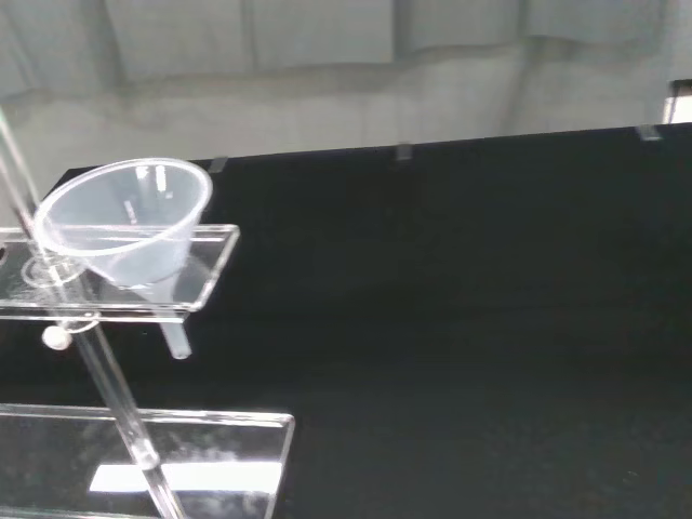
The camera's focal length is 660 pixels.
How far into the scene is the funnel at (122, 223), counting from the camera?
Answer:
36.7 centimetres
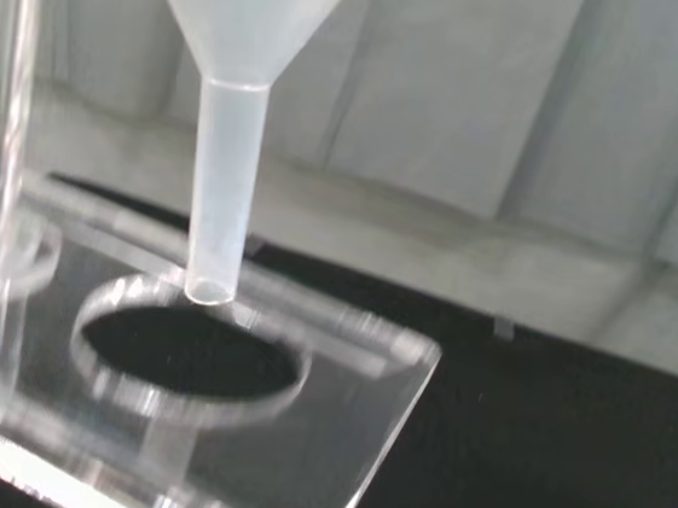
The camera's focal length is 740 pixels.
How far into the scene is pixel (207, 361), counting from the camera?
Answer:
48.4 centimetres
